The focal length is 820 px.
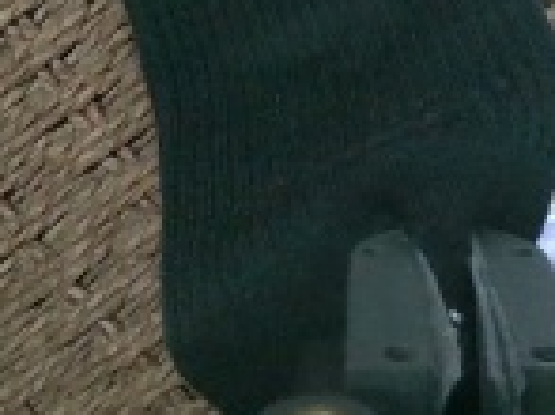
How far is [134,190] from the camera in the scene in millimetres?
189

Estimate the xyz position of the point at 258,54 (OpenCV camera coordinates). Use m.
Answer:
(-0.003, -0.032, 0.173)

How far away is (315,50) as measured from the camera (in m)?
0.17

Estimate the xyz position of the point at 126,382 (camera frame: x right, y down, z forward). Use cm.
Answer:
(-3.5, 4.1, 19.3)

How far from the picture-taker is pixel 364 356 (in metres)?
0.08

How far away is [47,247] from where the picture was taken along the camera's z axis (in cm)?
19.1

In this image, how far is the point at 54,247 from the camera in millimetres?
192

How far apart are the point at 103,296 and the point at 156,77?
5.1 centimetres

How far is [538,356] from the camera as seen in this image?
81 millimetres

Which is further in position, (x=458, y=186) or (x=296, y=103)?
(x=296, y=103)

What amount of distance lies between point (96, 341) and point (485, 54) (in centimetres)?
10.8

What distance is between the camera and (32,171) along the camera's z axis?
0.19 metres

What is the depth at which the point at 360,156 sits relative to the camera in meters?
0.16

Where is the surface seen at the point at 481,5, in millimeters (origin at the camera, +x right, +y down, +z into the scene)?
(39, -38, 153)

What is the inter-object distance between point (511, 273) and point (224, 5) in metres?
0.10

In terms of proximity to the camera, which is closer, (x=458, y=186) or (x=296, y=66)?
(x=458, y=186)

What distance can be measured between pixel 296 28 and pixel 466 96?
0.133 ft

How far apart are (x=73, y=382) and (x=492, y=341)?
0.13 m

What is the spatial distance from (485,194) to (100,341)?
9.7 centimetres

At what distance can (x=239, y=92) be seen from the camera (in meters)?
0.17
